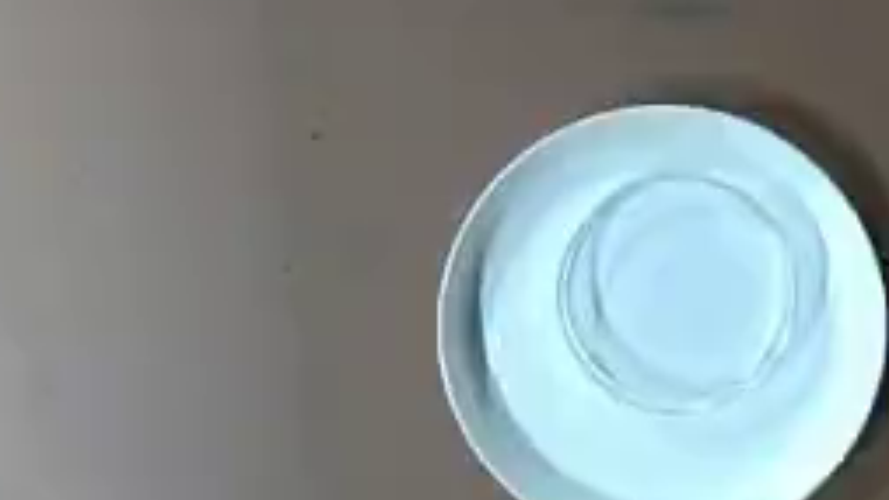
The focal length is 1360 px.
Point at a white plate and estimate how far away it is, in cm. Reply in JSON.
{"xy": [663, 288], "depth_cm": 57.0}
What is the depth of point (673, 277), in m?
0.570
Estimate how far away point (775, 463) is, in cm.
57.6
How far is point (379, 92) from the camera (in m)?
0.562
